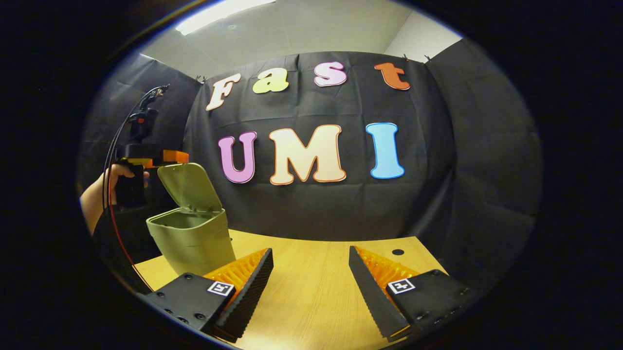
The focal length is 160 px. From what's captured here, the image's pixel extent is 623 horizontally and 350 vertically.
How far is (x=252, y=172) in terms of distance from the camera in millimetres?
776

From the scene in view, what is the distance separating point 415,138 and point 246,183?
93.2cm

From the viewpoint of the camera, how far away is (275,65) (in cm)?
76.7

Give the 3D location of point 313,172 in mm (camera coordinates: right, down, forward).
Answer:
(6, -33, 727)

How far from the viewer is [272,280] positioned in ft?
1.312

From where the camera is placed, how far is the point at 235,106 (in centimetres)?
79.7

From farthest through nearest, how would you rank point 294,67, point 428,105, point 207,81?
point 207,81
point 294,67
point 428,105

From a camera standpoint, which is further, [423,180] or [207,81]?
[207,81]

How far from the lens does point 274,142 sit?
75.8 cm

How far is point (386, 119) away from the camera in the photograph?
662 millimetres

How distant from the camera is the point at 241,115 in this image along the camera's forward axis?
2.586ft

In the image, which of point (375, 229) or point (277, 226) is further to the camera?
point (277, 226)

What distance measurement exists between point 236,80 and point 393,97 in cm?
104.0

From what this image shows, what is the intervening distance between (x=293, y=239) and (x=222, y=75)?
1.461 m

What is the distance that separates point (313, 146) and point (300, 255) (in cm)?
55.8

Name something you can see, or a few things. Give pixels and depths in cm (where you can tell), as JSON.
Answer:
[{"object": "wooden table", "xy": [311, 302]}, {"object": "olive green bin", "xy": [192, 240], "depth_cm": 23.6}]

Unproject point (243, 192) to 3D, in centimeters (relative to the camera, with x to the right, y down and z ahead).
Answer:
(-37.8, 8.3, 79.5)

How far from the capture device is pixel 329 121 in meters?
0.717
